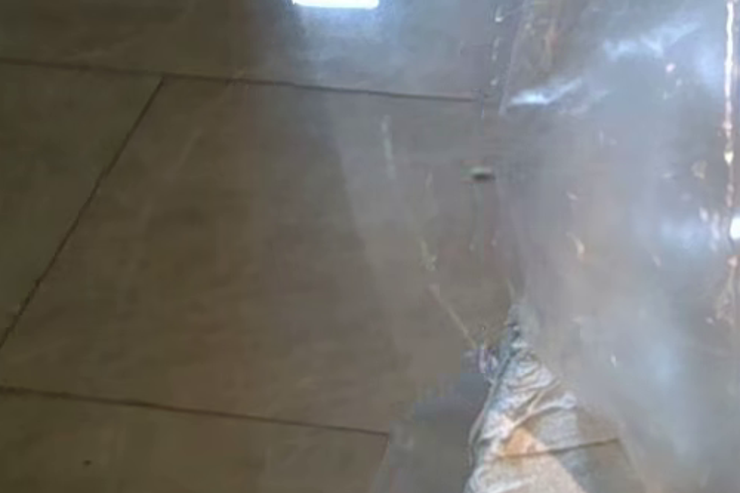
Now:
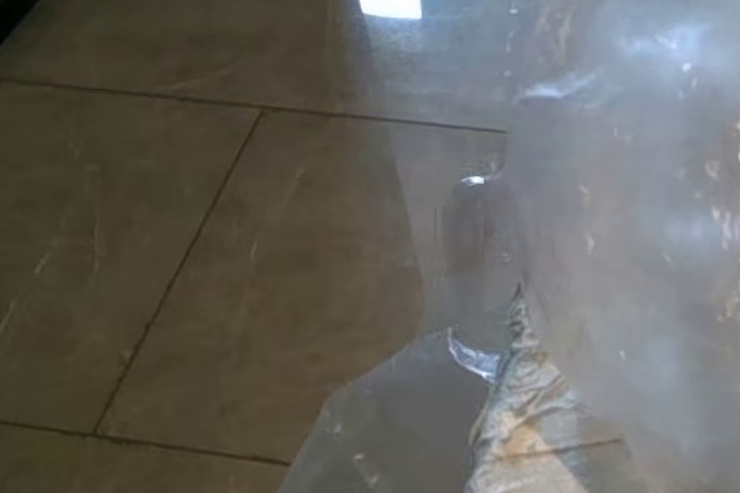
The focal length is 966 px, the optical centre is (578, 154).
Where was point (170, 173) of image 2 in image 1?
[69, 139]
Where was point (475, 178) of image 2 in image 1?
[368, 141]
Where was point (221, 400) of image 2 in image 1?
[104, 350]
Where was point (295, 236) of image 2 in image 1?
[186, 195]
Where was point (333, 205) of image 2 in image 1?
[226, 166]
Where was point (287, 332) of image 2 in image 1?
[172, 285]
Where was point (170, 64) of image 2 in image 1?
[76, 35]
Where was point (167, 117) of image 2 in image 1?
[69, 86]
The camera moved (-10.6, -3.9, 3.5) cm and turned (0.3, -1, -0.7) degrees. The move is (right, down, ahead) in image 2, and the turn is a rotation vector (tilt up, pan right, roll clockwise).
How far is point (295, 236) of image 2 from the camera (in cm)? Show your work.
Match in image 1: (186, 195)
Lens distortion: small
Corrected for the turn = (186, 195) rotated by (-0.3, 1, 0.7) degrees = (205, 195)
Disparity in x = 205 - 295 = -90 px
Pixels from centre = 205 - 578 = -373 px
Depth = (focal length * move right - pixels from centre * move ahead) / disparity = (966 * (-10.6) - (-373) * 3.5) / (-90) = (-10239.6 - (-1305.5)) / (-90) = -8934.1 / (-90) = 99.3 cm
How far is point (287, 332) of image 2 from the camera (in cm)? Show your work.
Match in image 1: (172, 285)
Lens distortion: small
Corrected for the turn = (172, 285) rotated by (-0.3, 1, 0.7) degrees = (190, 284)
Disparity in x = 190 - 287 = -97 px
Pixels from centre = 190 - 578 = -388 px
Depth = (focal length * move right - pixels from centre * move ahead) / disparity = (966 * (-10.6) - (-388) * 3.5) / (-97) = (-10239.6 - (-1358)) / (-97) = -8881.6 / (-97) = 91.6 cm
